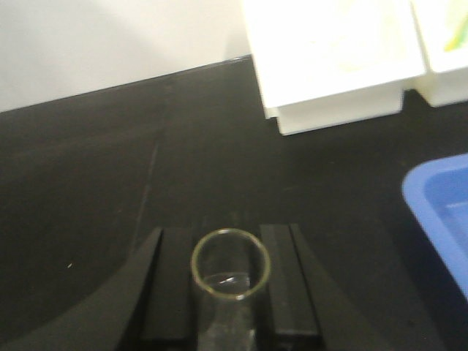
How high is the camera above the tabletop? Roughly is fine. The camera is 24 cm above the tabletop.
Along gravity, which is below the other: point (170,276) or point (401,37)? The one that's lower is point (401,37).
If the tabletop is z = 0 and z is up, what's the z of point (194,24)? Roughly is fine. Relative to the tabletop, the height of point (194,24) is 7 cm.
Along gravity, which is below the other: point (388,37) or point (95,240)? Of point (388,37) and point (95,240), point (95,240) is lower.
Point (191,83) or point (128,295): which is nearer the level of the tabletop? Of point (191,83) and point (128,295), point (191,83) is lower.
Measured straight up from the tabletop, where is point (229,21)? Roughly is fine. Measured up from the tabletop, point (229,21) is at 6 cm.
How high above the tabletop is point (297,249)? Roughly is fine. Relative to the tabletop, the height of point (297,249) is 16 cm.
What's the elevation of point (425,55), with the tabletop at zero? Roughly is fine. Relative to the tabletop, the height of point (425,55) is 6 cm.
